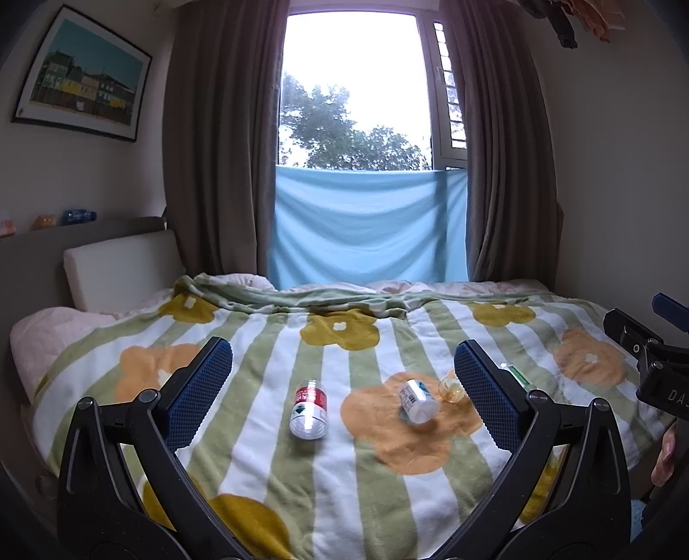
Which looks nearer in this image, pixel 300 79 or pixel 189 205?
pixel 189 205

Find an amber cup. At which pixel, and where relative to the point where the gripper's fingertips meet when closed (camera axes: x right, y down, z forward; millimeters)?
(450, 389), offset (217, 222, 342)

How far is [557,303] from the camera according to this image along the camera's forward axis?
76.4cm

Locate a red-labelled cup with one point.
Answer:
[309, 409]

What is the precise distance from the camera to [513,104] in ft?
3.460

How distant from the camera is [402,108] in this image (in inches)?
51.46

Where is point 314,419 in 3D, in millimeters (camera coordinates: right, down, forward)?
(-52, 262, 393)

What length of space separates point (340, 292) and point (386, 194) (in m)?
0.641

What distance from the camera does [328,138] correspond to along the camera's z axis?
4.378 ft

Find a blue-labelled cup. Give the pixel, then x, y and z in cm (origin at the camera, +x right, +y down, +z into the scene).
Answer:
(416, 401), at (13.1, 25.4, 43.4)

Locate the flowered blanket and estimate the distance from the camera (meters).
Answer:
[267,353], 0.669 meters

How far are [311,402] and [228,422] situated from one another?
0.181 meters

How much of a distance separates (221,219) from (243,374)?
0.792 m

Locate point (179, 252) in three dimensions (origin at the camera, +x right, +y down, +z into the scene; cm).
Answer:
(-84.7, -6.0, 116.7)

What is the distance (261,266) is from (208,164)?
22.79 inches

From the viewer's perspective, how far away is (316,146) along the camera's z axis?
52.79 inches

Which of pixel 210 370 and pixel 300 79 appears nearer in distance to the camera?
pixel 210 370

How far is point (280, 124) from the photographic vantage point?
51.33 inches

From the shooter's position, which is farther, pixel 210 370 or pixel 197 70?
pixel 197 70

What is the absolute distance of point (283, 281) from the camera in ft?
4.702

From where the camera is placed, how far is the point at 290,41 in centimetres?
117.0

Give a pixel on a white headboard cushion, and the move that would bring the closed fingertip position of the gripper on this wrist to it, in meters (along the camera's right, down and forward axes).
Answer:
(123, 269), offset (-0.847, -0.014, 0.620)
